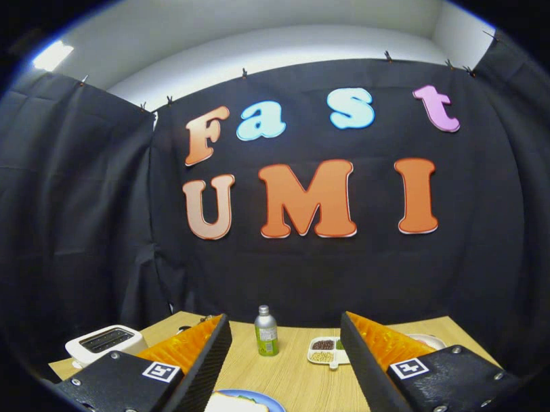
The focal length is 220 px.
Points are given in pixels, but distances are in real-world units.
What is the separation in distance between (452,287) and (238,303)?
0.92m

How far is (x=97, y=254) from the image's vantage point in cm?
80.5

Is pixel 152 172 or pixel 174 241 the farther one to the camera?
pixel 152 172

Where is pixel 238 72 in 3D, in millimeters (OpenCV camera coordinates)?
(-227, -919, 1075)

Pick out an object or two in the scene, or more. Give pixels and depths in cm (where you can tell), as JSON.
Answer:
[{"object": "white toaster", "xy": [106, 342]}, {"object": "silver cap", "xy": [263, 310], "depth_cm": 53.2}, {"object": "small white divided dish", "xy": [326, 351], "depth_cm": 49.1}, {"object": "wooden table", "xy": [294, 379], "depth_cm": 38.5}]

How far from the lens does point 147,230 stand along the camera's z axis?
1.11 meters

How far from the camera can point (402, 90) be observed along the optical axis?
2.370ft

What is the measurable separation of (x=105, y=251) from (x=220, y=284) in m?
0.64

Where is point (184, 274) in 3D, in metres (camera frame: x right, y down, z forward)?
(-0.502, 0.418, 1.094)

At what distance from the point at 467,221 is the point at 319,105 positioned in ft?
2.62

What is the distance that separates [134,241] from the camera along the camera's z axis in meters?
1.03

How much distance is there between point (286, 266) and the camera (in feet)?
2.72

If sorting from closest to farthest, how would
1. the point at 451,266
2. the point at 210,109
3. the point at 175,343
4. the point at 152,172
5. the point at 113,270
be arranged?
the point at 175,343 < the point at 451,266 < the point at 113,270 < the point at 210,109 < the point at 152,172

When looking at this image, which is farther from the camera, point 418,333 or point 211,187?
point 211,187

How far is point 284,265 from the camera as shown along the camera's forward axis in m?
0.83

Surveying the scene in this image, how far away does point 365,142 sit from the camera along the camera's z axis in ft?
2.50

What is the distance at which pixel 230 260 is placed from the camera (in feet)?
3.06

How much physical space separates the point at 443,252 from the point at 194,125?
52.96 inches
